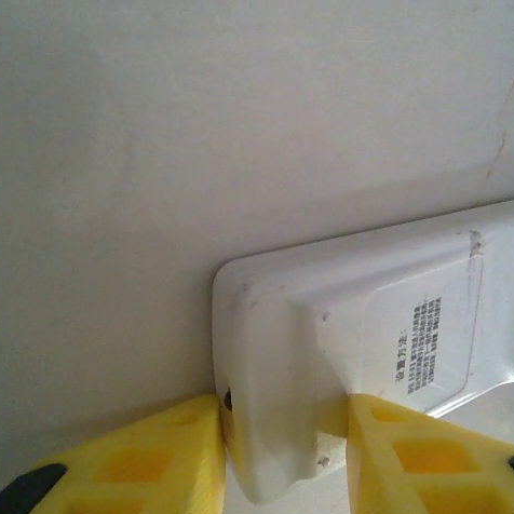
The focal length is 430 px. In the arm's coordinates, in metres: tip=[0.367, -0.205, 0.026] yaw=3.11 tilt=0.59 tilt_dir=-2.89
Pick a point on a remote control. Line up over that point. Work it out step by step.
Remote control: at (365, 324)
Where the gripper would land: (286, 416)
Offset right in the picture ≈ 0.013 m
Offset up in the picture ≈ 0.022 m
Picture right, in the arm's axes = (cos(yaw), sin(yaw)) = (cos(3.11), sin(3.11)) = (-1.000, 0.032)
Picture up, in the arm's axes = (-sin(yaw), cos(yaw)) = (-0.032, -1.000)
Move = offset right × picture right + offset up × picture up = 0.013 × (-1.000, 0.032) + 0.022 × (-0.032, -1.000) = (-0.014, -0.022) m
New position = tip + move = (0.367, -0.205) + (-0.014, -0.022) = (0.353, -0.227) m
Length of the move = √((-0.014)² + (-0.022)²) = 0.026 m
Already lined up (within 0.02 m)? 0.026 ≥ 0.02, so no
